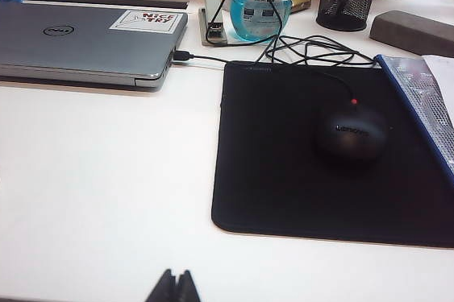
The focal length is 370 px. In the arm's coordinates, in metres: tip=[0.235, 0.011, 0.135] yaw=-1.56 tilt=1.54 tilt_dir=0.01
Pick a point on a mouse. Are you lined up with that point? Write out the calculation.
Mouse: pixel (351, 132)
Spot straight below the gripper: below the picture
Error right in the picture ≈ 0.126 m
Error up in the picture ≈ 0.212 m
Picture right, in the arm's axes = (cos(yaw), sin(yaw)) = (cos(-1.56), sin(-1.56)) = (0.011, -1.000)
Picture up, in the arm's axes = (-sin(yaw), cos(yaw)) = (1.000, 0.011)
Move = error right × picture right + error up × picture up = 0.126 × (0.011, -1.000) + 0.212 × (1.000, 0.011) = (0.213, -0.124) m
New position = tip + move = (0.235, 0.011) + (0.213, -0.124) = (0.448, -0.113) m
Length of the move = √(0.213² + (-0.124)²) = 0.246 m
Lined up (within 0.02 m)? 0.246 ≥ 0.02, so no
